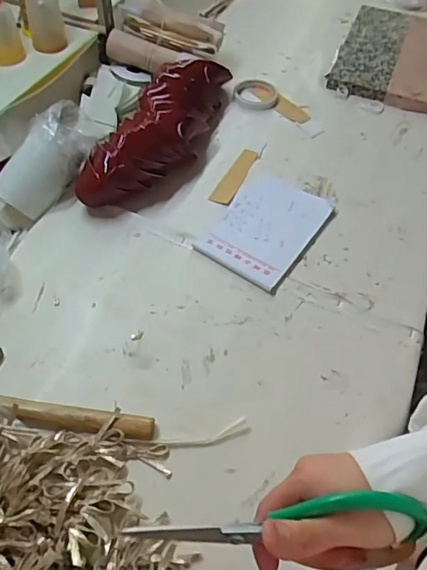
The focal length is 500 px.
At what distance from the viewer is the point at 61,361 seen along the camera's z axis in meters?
0.662

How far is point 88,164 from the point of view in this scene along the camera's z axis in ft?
2.542

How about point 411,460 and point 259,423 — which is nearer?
point 411,460

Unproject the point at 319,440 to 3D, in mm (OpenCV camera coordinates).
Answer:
(130, 191, 614)

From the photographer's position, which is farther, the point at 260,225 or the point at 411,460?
the point at 260,225

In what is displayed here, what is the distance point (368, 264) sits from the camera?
78.6 centimetres

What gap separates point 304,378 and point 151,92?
585mm

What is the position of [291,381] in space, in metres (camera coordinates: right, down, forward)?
(0.102, 0.126, 0.656)

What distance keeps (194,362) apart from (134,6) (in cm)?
79.8

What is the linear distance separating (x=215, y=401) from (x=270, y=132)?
22.85 inches

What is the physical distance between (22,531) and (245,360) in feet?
1.065

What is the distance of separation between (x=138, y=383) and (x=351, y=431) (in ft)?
0.898

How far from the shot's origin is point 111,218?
0.821m

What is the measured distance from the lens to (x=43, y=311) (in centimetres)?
70.8

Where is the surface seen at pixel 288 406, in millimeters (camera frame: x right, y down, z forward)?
(96, 155, 637)

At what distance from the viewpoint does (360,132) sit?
3.229 ft

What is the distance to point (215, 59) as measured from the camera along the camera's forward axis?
1.022 metres

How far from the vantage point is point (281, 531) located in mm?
295

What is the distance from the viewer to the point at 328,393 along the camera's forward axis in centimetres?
64.5

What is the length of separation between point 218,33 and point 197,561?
0.992m

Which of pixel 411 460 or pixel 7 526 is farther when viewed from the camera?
pixel 7 526

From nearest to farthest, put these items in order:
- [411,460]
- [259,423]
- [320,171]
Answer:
[411,460] → [259,423] → [320,171]

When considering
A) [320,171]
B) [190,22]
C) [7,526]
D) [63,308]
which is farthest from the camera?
[190,22]
